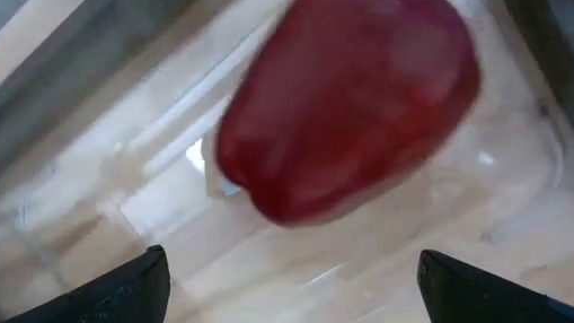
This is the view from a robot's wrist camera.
Operator: Is the red fruit at column 349, row 105 within a radius of 10 centimetres around the gripper fingertips?
Options: No | Yes
Robot: Yes
